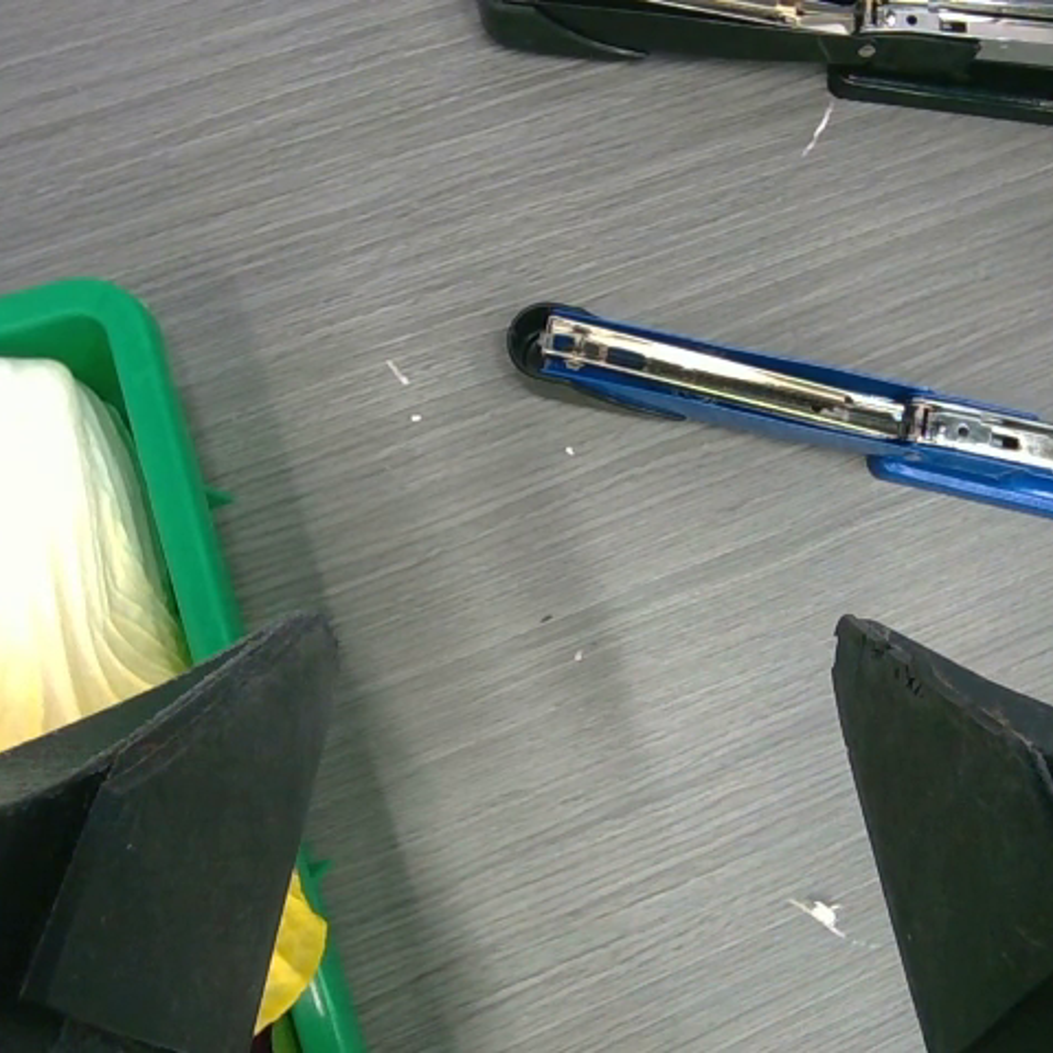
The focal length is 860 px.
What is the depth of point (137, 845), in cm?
8.4
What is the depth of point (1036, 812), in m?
0.083
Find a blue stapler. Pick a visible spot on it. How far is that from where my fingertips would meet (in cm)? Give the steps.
Where the fingertips would meet: pixel (581, 636), depth ≈ 14.9 cm
Blue stapler: pixel (929, 439), depth ≈ 29.5 cm
Forward = object depth − fingertip depth = 29.5 − 14.9 = 14.6 cm
Right of the fingertips ≈ 11.6 cm
Down from the fingertips ≈ -5.0 cm
Distance = √(forward² + right² + down²) = √(14.6² + 11.6² + (-5.0)²) = 19.3 cm
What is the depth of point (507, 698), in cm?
29.8
